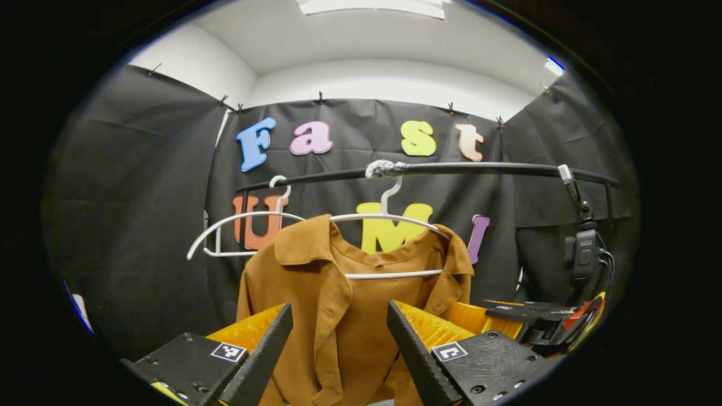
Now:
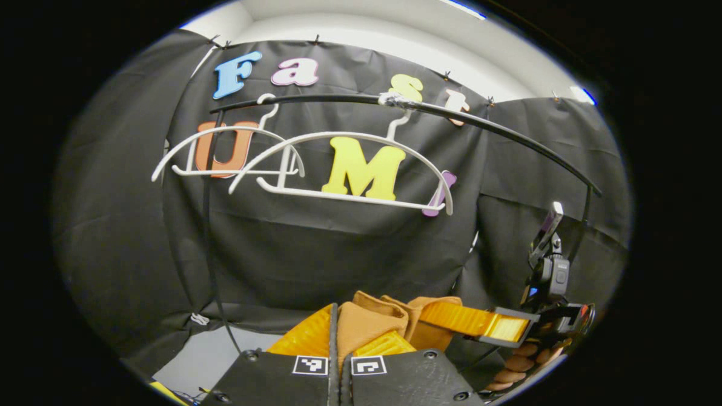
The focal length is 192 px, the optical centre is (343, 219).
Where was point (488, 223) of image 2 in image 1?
[530, 256]
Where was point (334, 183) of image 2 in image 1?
[368, 247]
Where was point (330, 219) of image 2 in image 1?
hidden
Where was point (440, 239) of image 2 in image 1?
[485, 284]
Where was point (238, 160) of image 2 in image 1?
[272, 233]
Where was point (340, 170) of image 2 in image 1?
[370, 237]
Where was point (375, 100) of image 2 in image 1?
[364, 174]
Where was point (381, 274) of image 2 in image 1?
hidden
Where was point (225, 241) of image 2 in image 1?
hidden
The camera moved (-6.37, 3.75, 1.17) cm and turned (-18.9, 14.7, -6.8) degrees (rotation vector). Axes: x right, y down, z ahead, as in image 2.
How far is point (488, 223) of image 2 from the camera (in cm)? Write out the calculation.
Match in image 1: (530, 256)
Lens distortion: too large to triangulate
Estimated depth ≈ 76.9 cm
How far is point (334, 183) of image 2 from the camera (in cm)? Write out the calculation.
Match in image 1: (368, 247)
Lens distortion: small
Without the rotation = (368, 247) rotated by (18.9, -14.7, 6.8) degrees = (318, 183)
Shift in x = 318 - 334 = -16 px
Pixels from centre = 318 - 343 = -25 px
Depth = (focal length × move right - pixels from centre × move ahead) / shift = (192 × (-6.37) - (-25) × 1.17) / (-16) = (-1223.04 - (-29.25)) / (-16) = -1193.79 / (-16) = 74.6 cm
